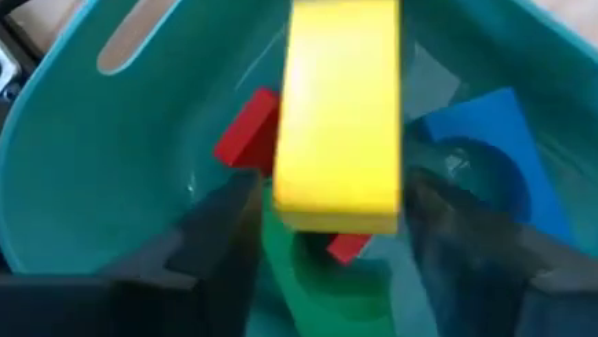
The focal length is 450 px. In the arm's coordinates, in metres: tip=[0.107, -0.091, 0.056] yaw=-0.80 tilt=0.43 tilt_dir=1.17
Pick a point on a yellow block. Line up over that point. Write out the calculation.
Yellow block: pixel (338, 107)
Going straight down, the gripper lands at: (338, 188)
Offset right in the image ~ 0.000 m
Offset up in the image ~ 0.020 m
Image right, in the arm's axes = (cos(yaw), sin(yaw)) = (cos(-0.80), sin(-0.80)) = (0.697, -0.717)
Image up, in the arm's axes = (-sin(yaw), cos(yaw)) = (0.717, 0.697)
Move = offset right * image right + offset up * image up = 0.000 * (0.697, -0.717) + 0.020 * (0.717, 0.697) = (0.014, 0.014) m
Target = tip + move = (0.107, -0.091) + (0.014, 0.014) = (0.121, -0.077) m
Distance to move = sqrt(0.014**2 + 0.014**2) = 0.01980 m
Lined up before moving (within 0.02 m)? 0.01980 < 0.02, so yes
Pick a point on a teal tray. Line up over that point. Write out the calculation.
Teal tray: pixel (501, 39)
Going straight down, the gripper lands at: (338, 188)
Offset right in the image ~ 0.050 m
Offset up in the image ~ 0.044 m
Image right, in the arm's axes = (cos(yaw), sin(yaw)) = (cos(-0.80), sin(-0.80)) = (0.697, -0.717)
Image up, in the arm's axes = (-sin(yaw), cos(yaw)) = (0.717, 0.697)
Move = offset right * image right + offset up * image up = 0.050 * (0.697, -0.717) + 0.044 * (0.717, 0.697) = (0.066, -0.005) m
Target = tip + move = (0.107, -0.091) + (0.066, -0.005) = (0.173, -0.096) m
Distance to move = sqrt(0.066**2 + (-0.005)**2) = 0.066 m
Lined up before moving (within 0.02 m)? 0.066 >= 0.02, so no
